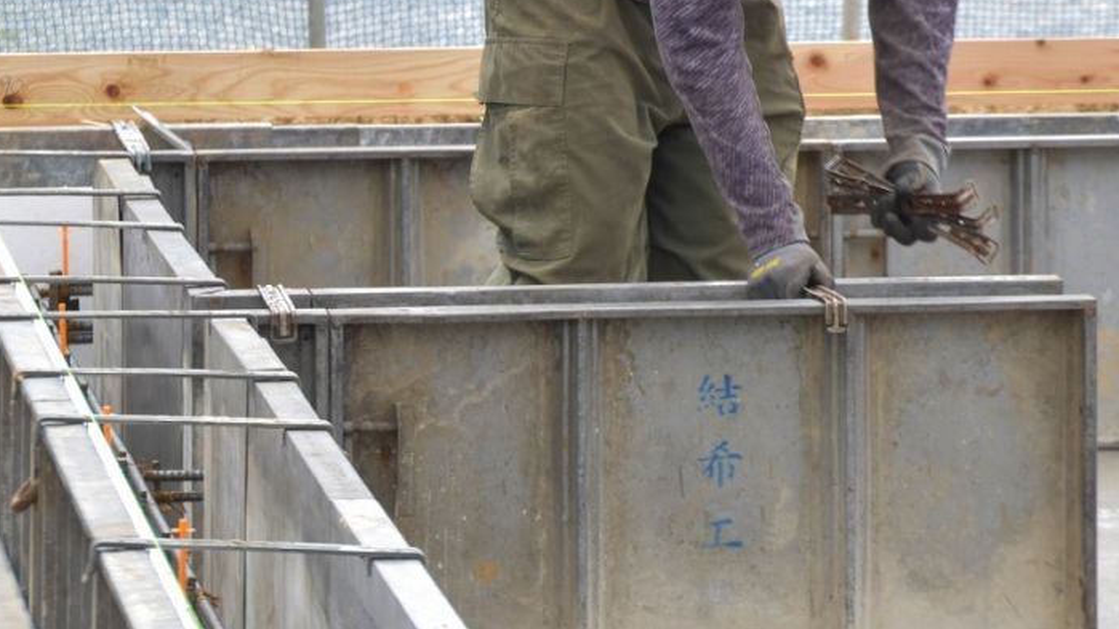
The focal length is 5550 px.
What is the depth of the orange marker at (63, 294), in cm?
1257.0
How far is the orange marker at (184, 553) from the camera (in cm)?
926.6
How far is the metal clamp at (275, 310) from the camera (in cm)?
1120.3
